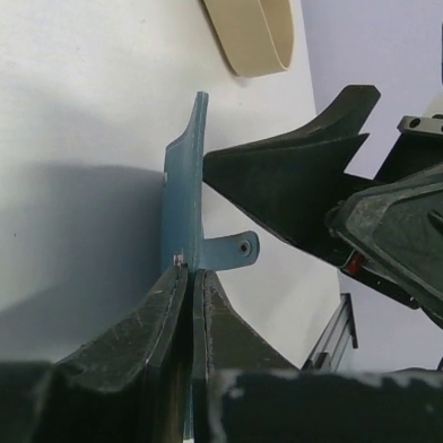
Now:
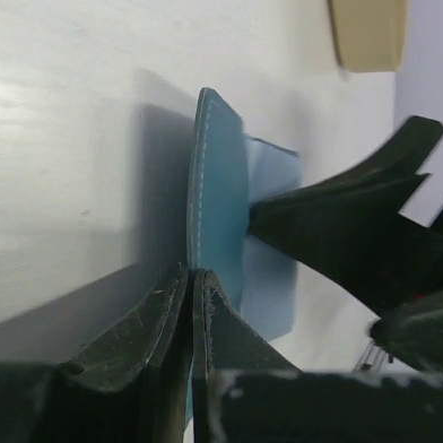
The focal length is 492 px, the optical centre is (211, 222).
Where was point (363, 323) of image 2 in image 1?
[311, 314]
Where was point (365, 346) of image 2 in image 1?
[319, 336]
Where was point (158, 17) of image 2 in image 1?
out of view
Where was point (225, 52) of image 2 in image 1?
[79, 81]
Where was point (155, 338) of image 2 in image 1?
on the gripper
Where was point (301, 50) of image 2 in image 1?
[178, 66]
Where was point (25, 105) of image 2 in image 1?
out of view
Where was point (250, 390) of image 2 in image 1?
on the gripper
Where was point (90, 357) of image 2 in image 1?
on the gripper
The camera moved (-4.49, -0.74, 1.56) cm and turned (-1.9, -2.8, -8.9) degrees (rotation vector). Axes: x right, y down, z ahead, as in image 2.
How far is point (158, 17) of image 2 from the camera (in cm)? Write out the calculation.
Match in image 1: out of view, so can't triangulate
Depth: about 16.5 cm
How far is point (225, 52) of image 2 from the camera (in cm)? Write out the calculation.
Match in image 1: (79, 81)
Lens distortion: small
Without the rotation = (79, 81) rotated by (1.9, 2.8, 8.9) degrees = (128, 48)
Shift in x = 128 - 225 = -97 px
Pixels from centre = 128 - 211 = -83 px
Depth = (focal length * move right - pixels from centre * move ahead) / shift = (492 * (-4.49) - (-83) * 1.56) / (-97) = (-2209.08 - (-129.48)) / (-97) = -2079.6 / (-97) = 21.4 cm
